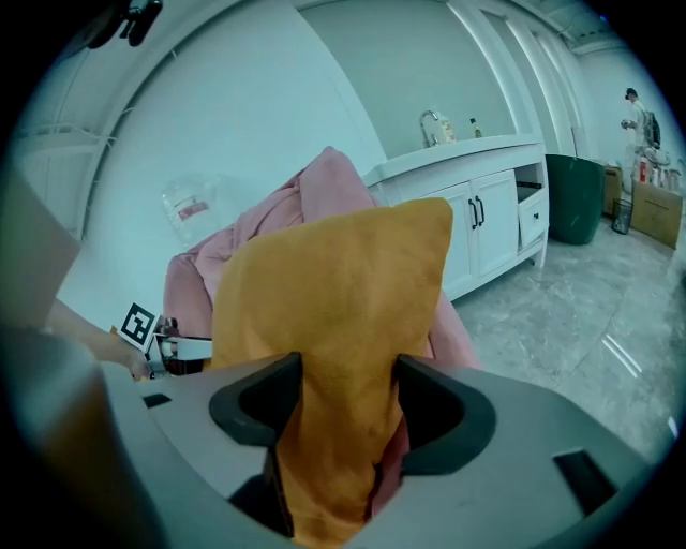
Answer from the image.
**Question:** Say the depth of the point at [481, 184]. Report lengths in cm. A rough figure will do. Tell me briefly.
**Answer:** Around 47 cm.

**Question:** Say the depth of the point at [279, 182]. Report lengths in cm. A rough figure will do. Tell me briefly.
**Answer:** Around 86 cm.

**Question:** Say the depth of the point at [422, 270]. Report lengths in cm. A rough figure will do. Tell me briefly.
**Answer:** Around 10 cm.

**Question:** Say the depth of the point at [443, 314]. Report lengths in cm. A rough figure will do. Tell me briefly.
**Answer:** Around 12 cm.

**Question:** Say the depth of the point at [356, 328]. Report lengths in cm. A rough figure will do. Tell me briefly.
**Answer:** Around 9 cm.

